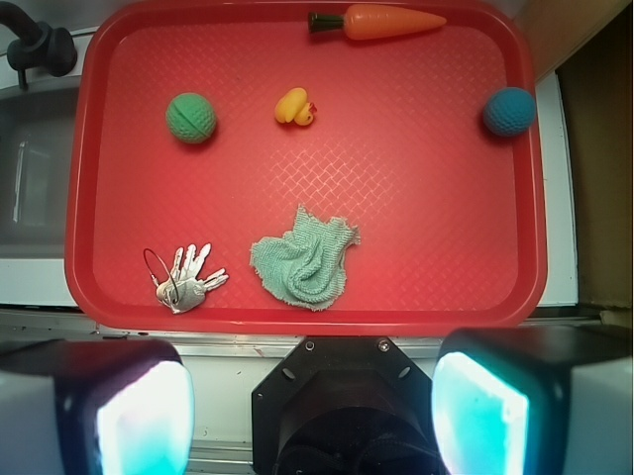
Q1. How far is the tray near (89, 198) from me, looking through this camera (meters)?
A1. 0.281 m

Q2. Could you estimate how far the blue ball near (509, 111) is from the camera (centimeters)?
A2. 25.6 cm

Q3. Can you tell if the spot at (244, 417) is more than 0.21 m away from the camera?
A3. yes

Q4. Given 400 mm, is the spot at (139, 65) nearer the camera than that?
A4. yes

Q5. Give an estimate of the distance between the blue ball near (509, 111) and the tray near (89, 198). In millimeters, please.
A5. 365 mm

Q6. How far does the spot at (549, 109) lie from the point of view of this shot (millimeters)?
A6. 294 mm

